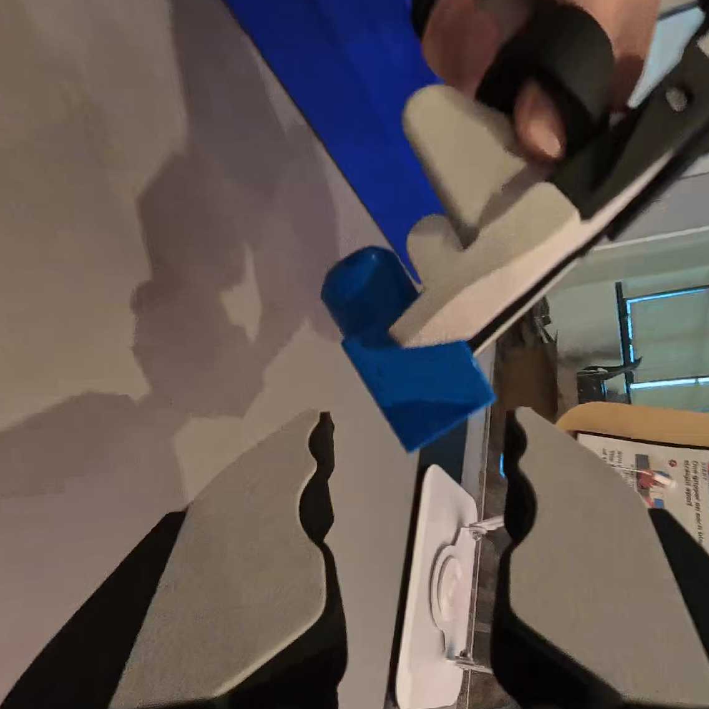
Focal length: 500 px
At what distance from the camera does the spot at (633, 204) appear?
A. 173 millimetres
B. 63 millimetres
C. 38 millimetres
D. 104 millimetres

A

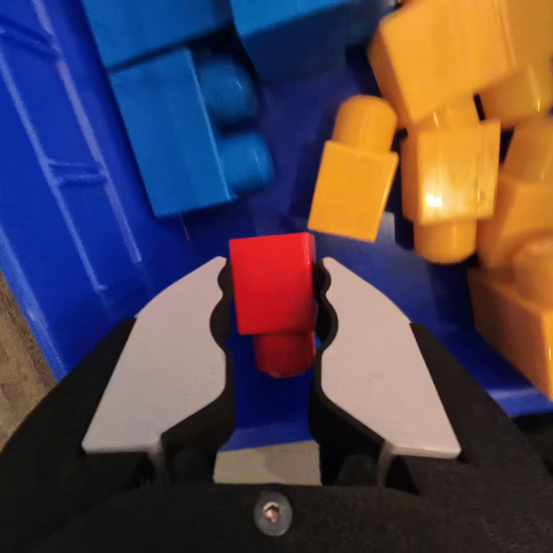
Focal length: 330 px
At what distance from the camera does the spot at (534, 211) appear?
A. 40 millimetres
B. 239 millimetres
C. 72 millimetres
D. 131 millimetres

D

